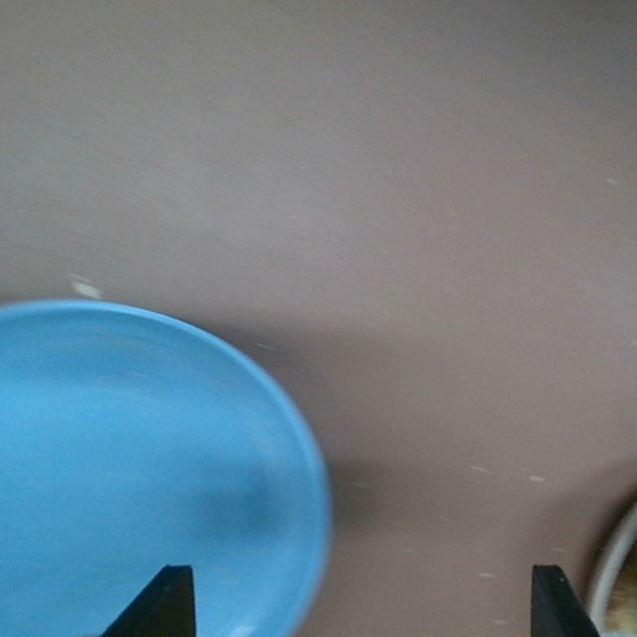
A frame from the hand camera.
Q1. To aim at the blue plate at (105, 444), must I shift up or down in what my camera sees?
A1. up

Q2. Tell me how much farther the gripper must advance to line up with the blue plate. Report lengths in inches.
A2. 3.6 inches

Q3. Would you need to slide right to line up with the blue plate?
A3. no

